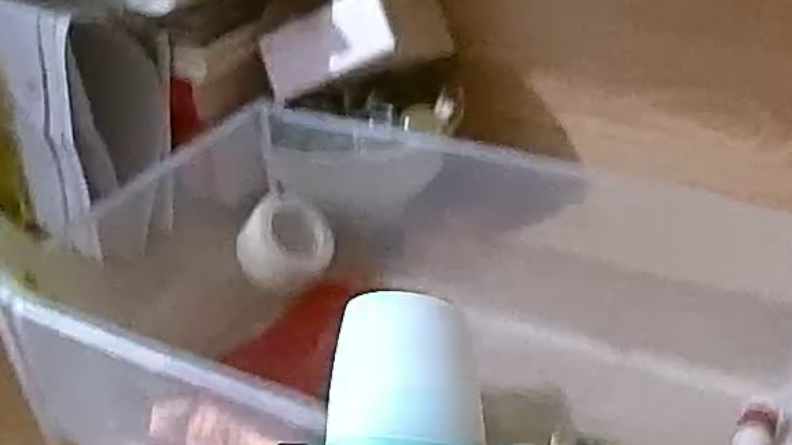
> Trimming the image from the top edge downward, which of the white jar or the white cap seen at (404,372) stays visible longer?
The white cap
> If they were exactly equal in size, which would fill less of the frame: the white cap seen at (404,372) or the white jar?
The white jar
> If pixel size alone were used to judge real size, would that method underestimate or overestimate the white jar relative to the white cap seen at (404,372)?
Underestimate
